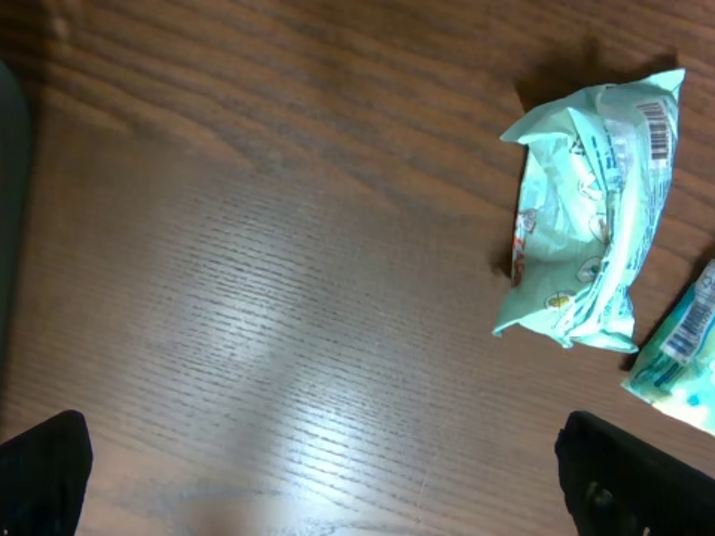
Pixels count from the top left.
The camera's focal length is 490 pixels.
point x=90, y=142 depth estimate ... 22.6 centimetres
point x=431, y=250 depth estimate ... 24.4 centimetres
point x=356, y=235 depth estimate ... 24.1 centimetres
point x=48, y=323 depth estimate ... 25.4 centimetres
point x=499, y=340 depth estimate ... 25.9 centimetres
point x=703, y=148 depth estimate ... 23.1 centimetres
